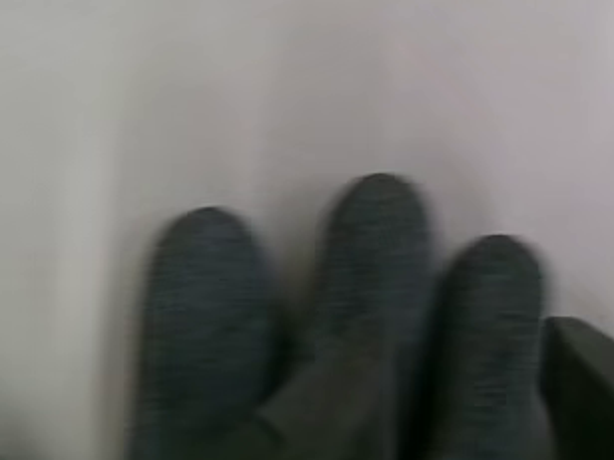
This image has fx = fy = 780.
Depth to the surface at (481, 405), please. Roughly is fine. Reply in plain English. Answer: Estimated at 0.13 m.
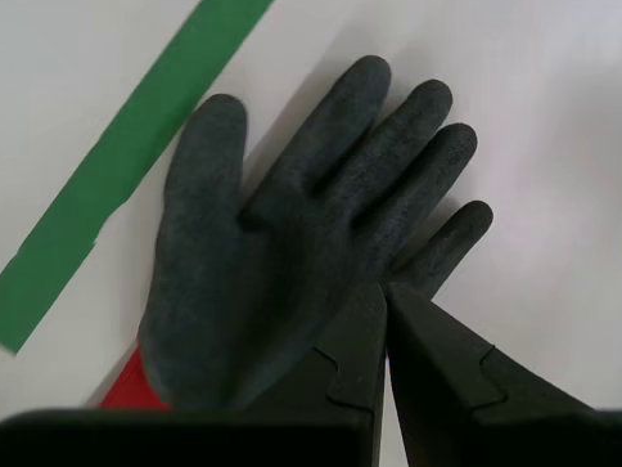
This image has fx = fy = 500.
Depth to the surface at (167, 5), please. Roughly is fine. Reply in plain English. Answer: Estimated at 0.22 m.
